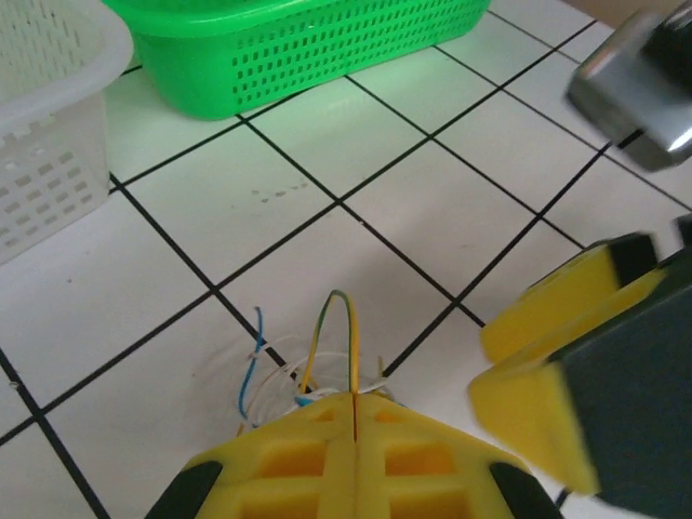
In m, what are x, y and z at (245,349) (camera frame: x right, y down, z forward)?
(-0.052, 0.046, 0.226)

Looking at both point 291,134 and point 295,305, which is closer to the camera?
point 295,305

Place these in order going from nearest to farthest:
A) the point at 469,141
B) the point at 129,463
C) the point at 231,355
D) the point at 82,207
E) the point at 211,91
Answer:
the point at 129,463 → the point at 231,355 → the point at 82,207 → the point at 211,91 → the point at 469,141

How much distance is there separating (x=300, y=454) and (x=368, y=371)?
0.159 metres

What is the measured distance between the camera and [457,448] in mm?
69

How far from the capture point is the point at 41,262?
0.239 m

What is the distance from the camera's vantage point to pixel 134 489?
0.615ft

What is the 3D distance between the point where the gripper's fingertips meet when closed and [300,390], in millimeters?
131

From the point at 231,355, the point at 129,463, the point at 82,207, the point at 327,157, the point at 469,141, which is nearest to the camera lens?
the point at 129,463

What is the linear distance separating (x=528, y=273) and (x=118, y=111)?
305 millimetres

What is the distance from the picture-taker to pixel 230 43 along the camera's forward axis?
0.247 meters

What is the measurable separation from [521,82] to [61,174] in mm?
364

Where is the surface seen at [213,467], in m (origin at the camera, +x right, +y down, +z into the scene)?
(-0.019, 0.031, 0.063)

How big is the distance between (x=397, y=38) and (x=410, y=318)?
0.230m

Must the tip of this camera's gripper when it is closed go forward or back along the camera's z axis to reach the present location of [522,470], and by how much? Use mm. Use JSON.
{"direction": "back", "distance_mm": 31}

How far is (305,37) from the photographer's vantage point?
0.278 m

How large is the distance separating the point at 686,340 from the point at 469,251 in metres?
0.189

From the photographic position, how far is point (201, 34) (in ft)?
0.712

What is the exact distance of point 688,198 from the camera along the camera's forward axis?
32.6 cm

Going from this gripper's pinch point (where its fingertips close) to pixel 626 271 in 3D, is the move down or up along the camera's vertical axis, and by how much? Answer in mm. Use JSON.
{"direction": "up", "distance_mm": 30}

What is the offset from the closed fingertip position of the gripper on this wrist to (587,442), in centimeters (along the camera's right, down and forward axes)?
(5.5, 0.8, 0.4)

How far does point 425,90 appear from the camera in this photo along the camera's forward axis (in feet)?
1.177

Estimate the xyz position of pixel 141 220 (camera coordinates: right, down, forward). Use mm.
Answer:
(-124, -26, 261)

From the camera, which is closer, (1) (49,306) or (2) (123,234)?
(1) (49,306)

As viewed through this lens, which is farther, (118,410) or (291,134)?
(291,134)

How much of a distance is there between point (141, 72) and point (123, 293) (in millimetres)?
193

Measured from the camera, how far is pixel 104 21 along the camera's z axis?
0.623 feet
